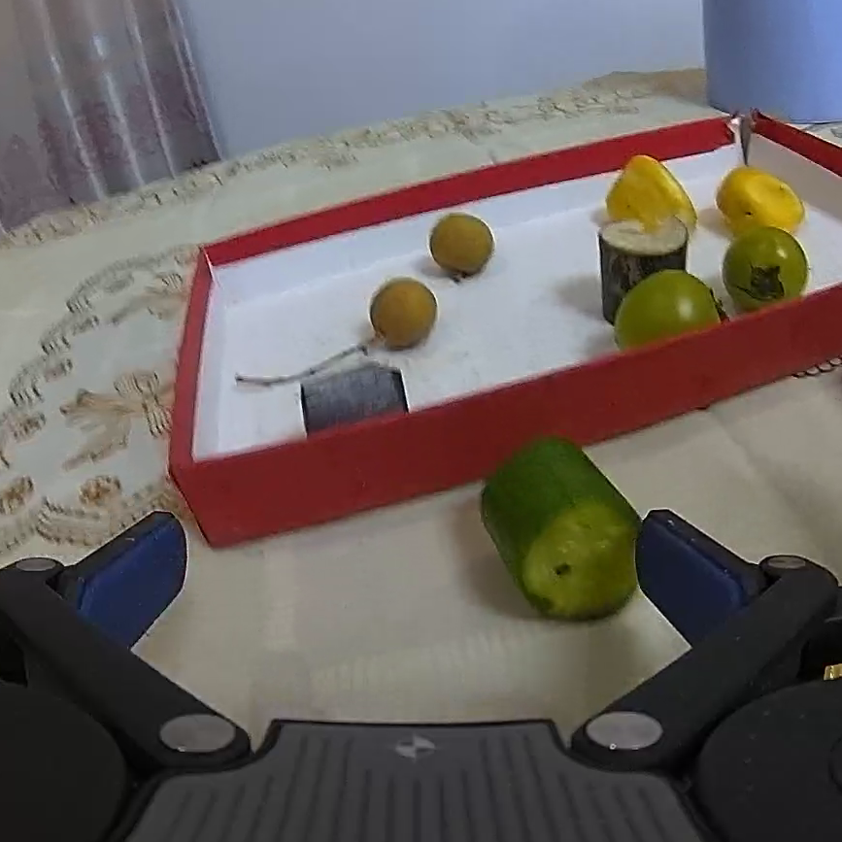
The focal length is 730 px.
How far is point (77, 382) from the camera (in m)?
0.32
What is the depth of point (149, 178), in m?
1.25
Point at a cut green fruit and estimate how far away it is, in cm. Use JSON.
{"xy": [561, 524], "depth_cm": 15.4}
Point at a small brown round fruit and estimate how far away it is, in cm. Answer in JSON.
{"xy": [405, 306], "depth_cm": 27.5}
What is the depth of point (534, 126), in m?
0.56
